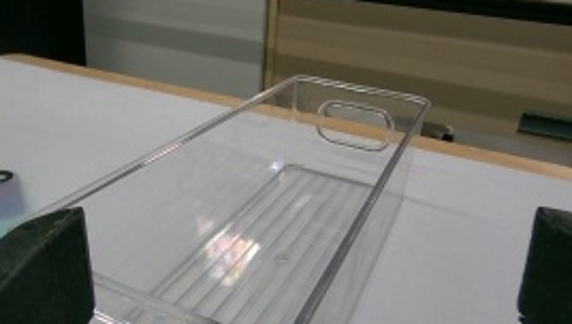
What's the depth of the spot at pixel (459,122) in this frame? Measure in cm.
Estimated at 142.9 centimeters.
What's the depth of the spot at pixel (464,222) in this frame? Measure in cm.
Its depth is about 32.0 centimeters.
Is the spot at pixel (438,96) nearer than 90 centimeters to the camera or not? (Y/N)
N
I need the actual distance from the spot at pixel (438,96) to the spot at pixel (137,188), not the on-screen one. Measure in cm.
roughly 134.9 centimeters
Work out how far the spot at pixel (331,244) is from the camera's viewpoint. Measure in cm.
27.7 centimeters.
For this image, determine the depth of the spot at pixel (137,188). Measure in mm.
Somewhere near 196 millimeters.
